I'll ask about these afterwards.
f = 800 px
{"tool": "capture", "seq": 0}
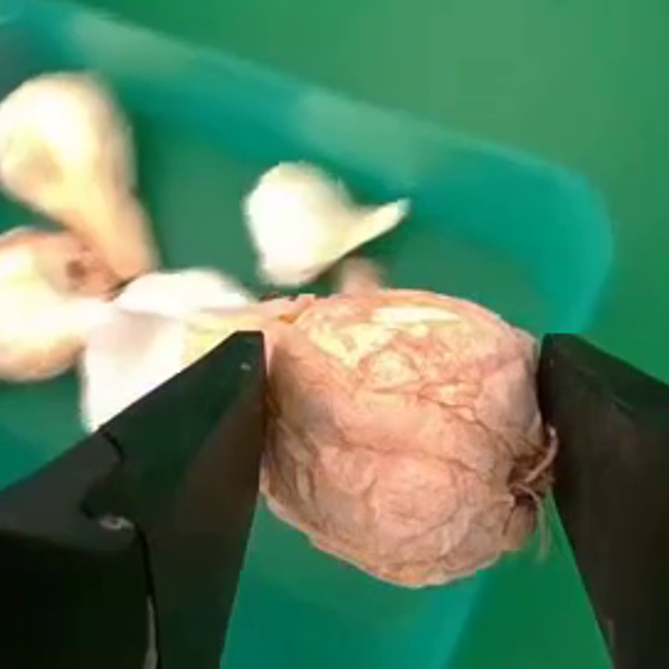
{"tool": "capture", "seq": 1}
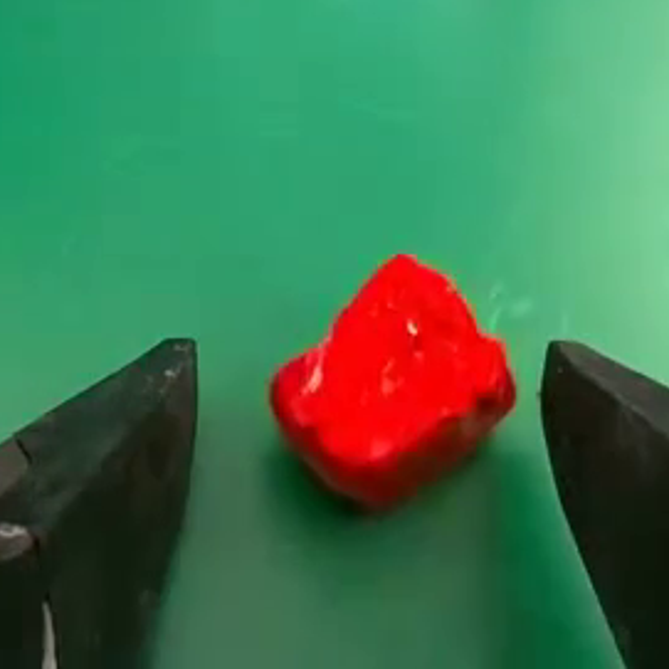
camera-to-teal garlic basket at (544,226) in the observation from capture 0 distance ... 218mm
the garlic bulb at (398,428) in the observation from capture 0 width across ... 34mm
